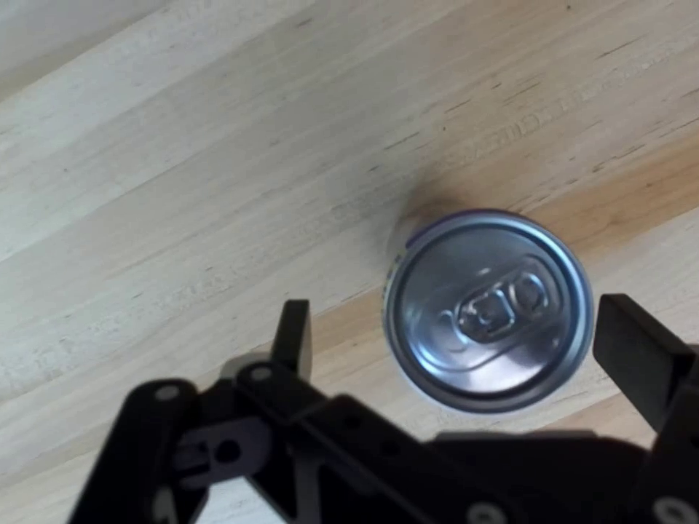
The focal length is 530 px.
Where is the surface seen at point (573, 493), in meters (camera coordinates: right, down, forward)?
(0.035, 0.036, 0.084)

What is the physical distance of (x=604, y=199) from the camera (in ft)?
0.817

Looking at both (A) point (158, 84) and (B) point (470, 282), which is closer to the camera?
(B) point (470, 282)

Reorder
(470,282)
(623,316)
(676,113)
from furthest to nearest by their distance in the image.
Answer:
(676,113) → (470,282) → (623,316)

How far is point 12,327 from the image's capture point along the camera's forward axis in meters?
0.277

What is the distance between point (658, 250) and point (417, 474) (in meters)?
0.222

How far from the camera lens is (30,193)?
26.7 cm

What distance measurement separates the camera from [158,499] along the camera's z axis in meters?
0.083

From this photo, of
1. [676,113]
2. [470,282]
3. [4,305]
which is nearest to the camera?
[470,282]

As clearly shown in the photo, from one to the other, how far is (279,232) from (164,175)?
63 millimetres

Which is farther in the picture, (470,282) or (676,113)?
(676,113)

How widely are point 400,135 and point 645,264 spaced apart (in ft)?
0.427

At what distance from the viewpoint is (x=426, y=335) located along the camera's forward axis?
0.192 m

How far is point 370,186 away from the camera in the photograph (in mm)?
255

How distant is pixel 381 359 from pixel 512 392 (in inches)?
3.37

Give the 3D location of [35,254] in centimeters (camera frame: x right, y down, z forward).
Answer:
(-15.9, -0.4, 27.1)

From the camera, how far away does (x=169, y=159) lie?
260 millimetres

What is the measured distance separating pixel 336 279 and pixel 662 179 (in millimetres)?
159

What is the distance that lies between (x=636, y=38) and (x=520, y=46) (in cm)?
5.1

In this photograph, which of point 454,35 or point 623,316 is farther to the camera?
point 454,35

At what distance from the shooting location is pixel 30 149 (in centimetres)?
26.5

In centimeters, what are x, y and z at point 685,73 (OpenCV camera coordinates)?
(15.1, -8.5, 24.0)

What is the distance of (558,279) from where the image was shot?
0.604ft
